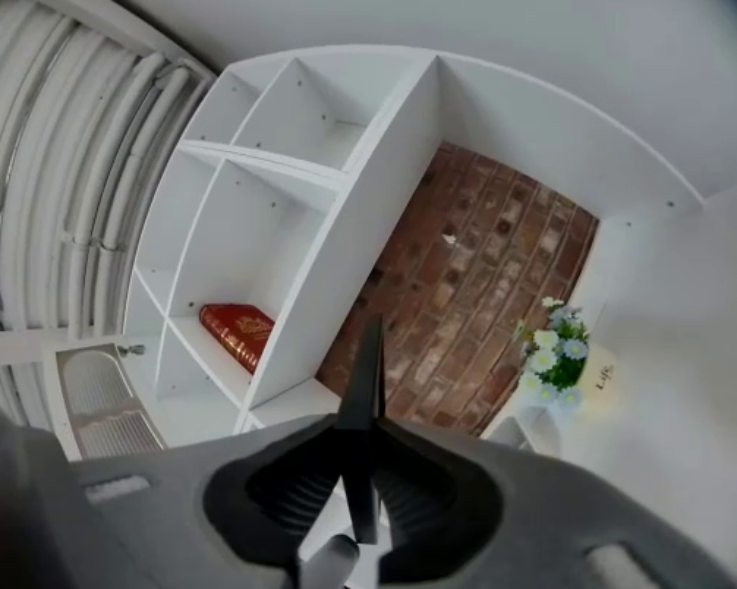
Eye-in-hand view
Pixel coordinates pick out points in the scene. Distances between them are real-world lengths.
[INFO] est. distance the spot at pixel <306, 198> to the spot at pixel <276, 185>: 9 cm.
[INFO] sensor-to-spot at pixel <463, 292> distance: 53 cm.
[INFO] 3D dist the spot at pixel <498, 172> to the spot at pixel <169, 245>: 103 cm.
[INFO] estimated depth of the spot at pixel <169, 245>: 59 cm.
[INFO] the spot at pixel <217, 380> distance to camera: 35 cm.
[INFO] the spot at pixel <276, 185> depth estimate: 46 cm.
